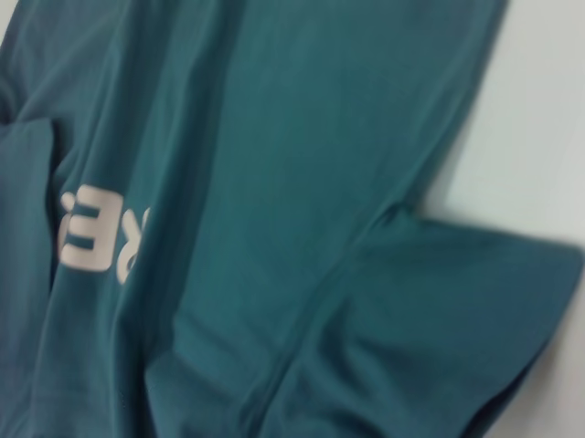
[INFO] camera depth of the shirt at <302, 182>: 28.2 cm
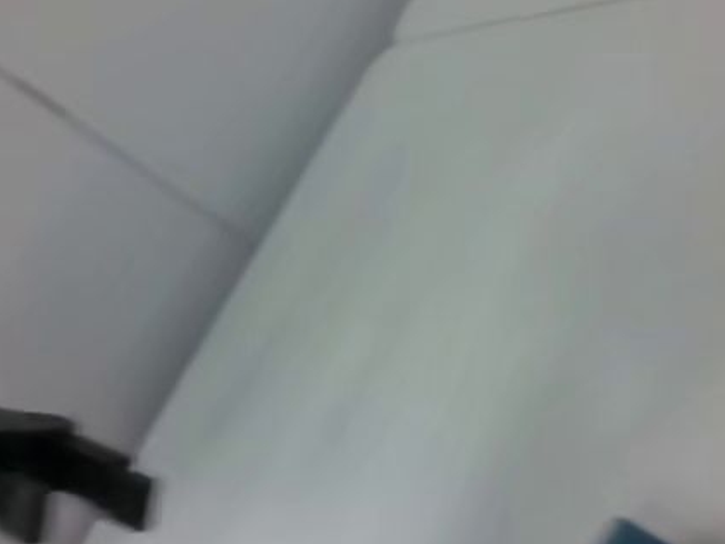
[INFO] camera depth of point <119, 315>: 90.2 cm
